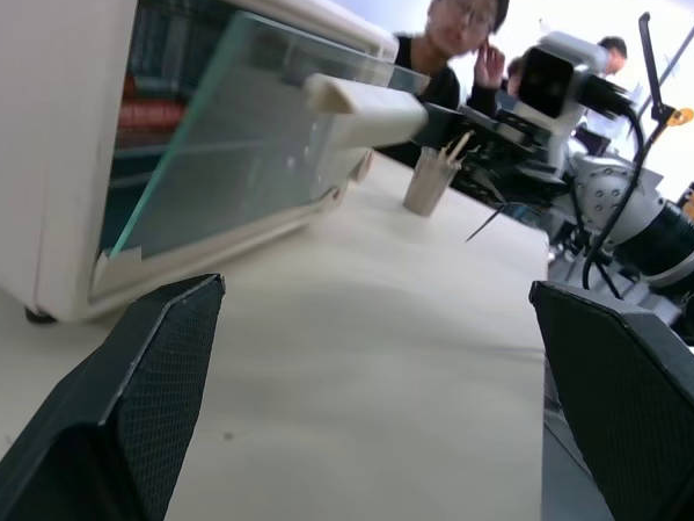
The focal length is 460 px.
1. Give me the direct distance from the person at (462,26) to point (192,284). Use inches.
about 41.2 inches
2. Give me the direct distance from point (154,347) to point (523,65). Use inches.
about 13.3 inches
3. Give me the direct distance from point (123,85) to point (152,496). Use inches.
about 6.6 inches
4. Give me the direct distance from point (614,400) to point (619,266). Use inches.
about 15.6 inches
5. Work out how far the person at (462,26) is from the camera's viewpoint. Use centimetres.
about 96.4 centimetres
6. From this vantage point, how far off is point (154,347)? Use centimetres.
about 6.6 centimetres
